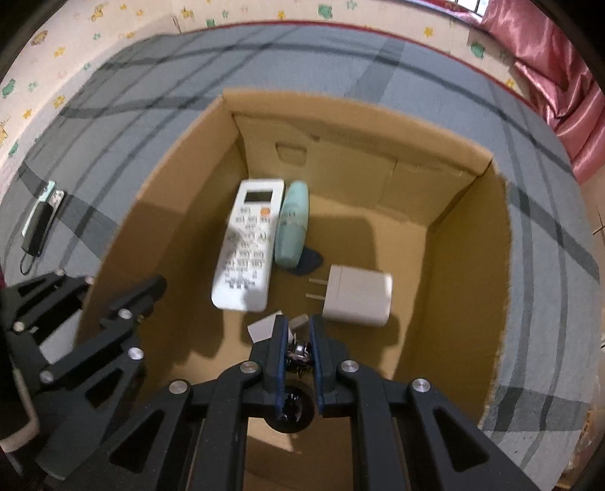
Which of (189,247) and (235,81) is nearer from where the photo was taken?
(189,247)

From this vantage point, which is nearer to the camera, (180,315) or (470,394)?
(470,394)

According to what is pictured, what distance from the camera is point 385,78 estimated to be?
326 mm

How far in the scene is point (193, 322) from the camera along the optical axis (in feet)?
0.638

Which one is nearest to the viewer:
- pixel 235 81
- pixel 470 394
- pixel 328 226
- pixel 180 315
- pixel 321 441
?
pixel 470 394

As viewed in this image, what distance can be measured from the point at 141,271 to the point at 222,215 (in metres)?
0.104

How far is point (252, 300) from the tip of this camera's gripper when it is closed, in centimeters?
5.9

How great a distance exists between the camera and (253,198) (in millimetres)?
220

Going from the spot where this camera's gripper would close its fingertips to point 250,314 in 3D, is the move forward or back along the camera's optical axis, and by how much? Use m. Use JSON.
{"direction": "forward", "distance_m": 0.066}

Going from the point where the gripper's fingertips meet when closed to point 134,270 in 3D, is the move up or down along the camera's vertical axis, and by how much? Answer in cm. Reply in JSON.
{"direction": "up", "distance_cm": 3.1}

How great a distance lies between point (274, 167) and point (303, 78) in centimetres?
26.8

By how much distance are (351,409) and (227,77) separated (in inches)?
21.69

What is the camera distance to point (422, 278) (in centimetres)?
19.5

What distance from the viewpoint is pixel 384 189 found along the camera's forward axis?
0.189 m

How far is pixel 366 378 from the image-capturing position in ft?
0.230

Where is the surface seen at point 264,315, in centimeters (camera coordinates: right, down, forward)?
(-2.9, 4.6, 19.4)

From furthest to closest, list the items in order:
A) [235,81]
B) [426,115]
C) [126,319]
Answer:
[235,81]
[426,115]
[126,319]

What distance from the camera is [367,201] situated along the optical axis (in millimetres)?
212

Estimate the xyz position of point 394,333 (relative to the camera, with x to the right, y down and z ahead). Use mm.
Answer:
(83, 61, 182)

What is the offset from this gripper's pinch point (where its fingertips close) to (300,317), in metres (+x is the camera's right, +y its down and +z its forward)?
(0.000, 0.005, 0.044)

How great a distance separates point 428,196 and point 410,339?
0.413 feet

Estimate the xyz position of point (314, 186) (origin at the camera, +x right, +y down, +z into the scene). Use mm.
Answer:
(16, -75, 222)

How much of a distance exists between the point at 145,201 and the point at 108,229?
0.663 ft

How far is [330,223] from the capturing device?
22.1cm

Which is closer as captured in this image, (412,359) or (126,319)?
(126,319)

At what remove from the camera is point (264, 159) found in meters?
0.211

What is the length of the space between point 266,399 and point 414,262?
187mm
